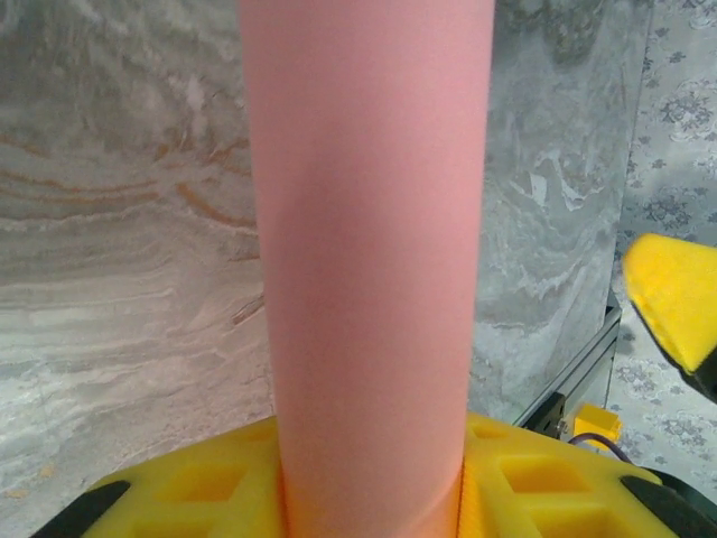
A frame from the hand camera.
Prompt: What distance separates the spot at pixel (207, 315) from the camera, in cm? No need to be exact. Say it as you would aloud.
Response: fifteen centimetres

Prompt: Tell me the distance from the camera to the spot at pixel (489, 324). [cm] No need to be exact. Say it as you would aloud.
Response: thirty centimetres

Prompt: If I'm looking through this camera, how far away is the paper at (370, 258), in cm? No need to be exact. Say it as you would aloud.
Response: five centimetres

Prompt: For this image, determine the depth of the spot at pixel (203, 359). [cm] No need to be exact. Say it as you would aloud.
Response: fifteen centimetres

